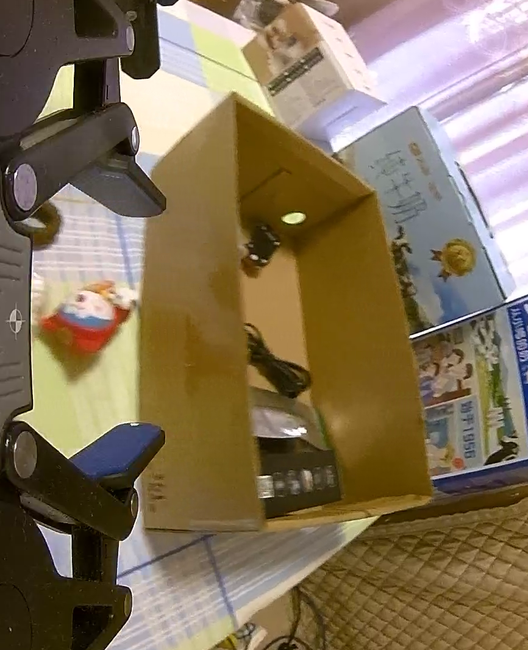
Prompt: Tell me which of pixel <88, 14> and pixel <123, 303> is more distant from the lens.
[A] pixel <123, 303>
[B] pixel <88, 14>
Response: A

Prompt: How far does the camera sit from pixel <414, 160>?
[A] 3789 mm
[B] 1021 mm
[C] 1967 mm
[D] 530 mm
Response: D

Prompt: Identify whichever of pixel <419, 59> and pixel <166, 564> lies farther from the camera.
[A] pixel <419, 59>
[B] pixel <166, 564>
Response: A

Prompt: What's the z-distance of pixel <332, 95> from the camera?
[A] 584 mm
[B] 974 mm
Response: A

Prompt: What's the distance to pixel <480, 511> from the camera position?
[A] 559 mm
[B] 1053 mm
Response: A

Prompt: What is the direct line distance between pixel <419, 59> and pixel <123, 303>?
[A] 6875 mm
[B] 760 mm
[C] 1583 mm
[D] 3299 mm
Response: C

